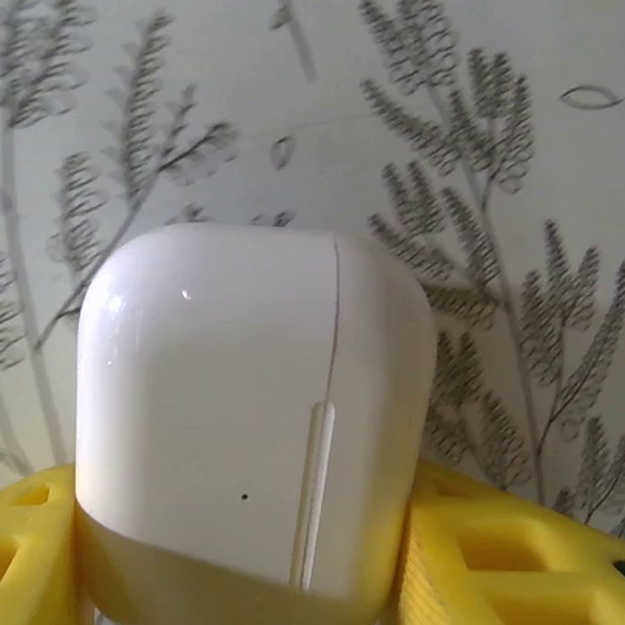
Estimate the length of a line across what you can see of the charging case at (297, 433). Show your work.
Actual size ≈ 4.1 cm
Endpoints: (78, 430), (419, 435)
Apparent size = √((419 - 78)² + (435 - 430)²) = 341 px
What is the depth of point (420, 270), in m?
0.09
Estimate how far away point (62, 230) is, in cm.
8.7
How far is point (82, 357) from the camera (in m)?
0.07
